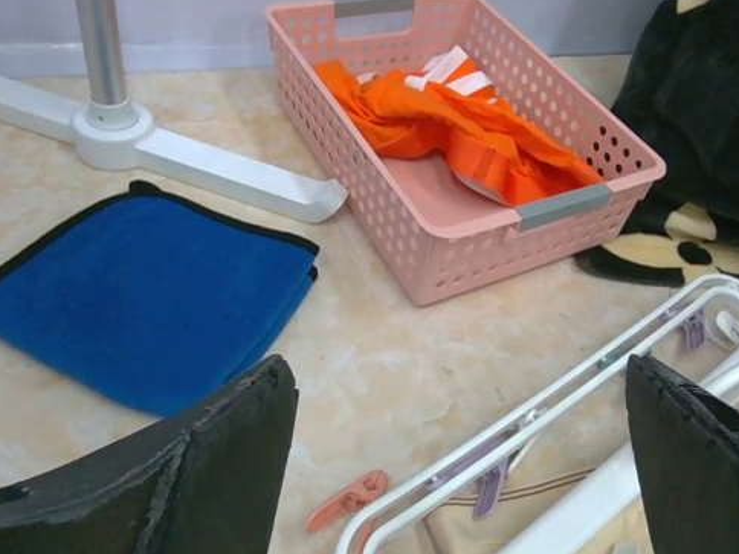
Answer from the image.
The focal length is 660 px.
Query: Range to the surface at (12, 397)?
Result: 397 mm
Query: As seen in the photo, which lies farther from the camera: the surface at (411, 153) or the surface at (199, 258)?
Result: the surface at (411, 153)
Query: I'd like to know which is nearer the camera: the surface at (365, 80) or the surface at (684, 295).
Result: the surface at (684, 295)
Query: Along the viewing direction, how far away is the surface at (89, 437)?
Result: 385 mm
Query: Find the depth of the surface at (582, 396).
Result: 398 mm
